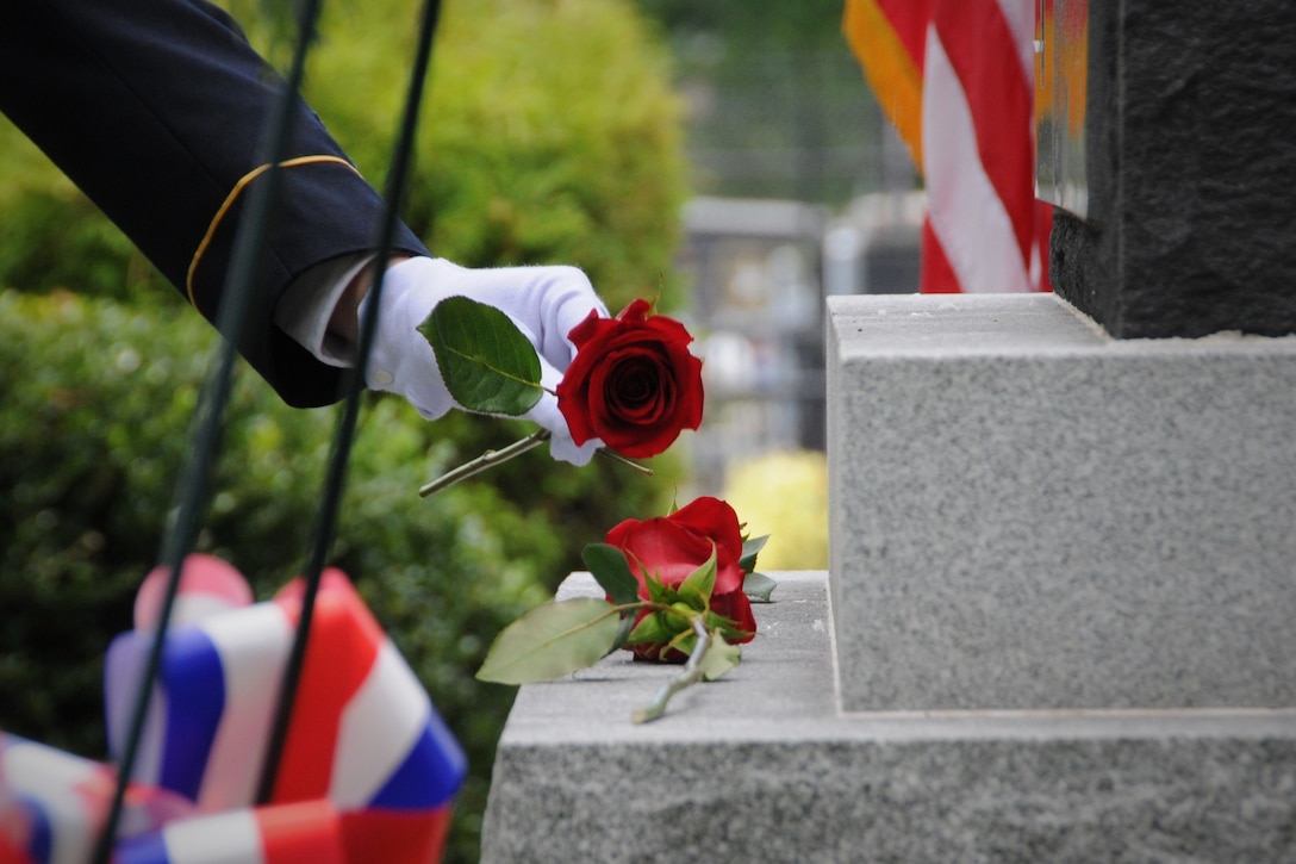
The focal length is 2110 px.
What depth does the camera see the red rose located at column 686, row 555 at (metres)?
1.048 m
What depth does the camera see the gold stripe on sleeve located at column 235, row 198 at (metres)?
1.033 m
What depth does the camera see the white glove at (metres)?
1.076 m
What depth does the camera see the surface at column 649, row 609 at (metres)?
1.018 m
